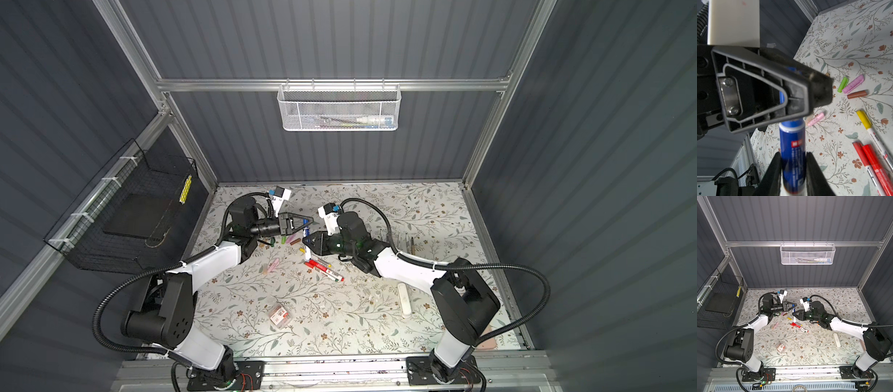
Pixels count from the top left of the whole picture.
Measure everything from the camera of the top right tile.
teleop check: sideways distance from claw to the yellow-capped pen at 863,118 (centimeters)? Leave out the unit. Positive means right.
+14.8
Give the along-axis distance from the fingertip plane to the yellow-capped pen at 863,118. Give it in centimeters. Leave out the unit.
12.2
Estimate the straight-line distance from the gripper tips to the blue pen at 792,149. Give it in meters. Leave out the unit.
0.028
